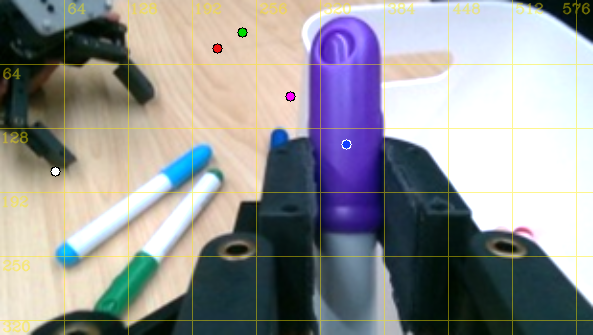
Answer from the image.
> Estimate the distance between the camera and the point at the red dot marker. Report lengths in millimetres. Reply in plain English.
The depth at the point at the red dot marker is 494 mm.
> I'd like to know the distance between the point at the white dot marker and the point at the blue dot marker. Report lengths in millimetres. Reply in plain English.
Taking depth into account, the point at the white dot marker and the point at the blue dot marker are 326 mm apart.
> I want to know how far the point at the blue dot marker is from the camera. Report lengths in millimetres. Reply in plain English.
From the viewpoint of this photo, the point at the blue dot marker is 97 mm away.
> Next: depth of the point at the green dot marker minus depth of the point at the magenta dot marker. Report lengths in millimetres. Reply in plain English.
How much farther the point at the green dot marker is than the point at the magenta dot marker from the camera: 75 mm.
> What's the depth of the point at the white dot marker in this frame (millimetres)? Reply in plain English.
The range from the camera to the point at the white dot marker is 356 mm.
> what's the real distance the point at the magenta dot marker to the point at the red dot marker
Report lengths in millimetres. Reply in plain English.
In the real scene, the point at the magenta dot marker and the point at the red dot marker are separated by 110 mm, point to point.
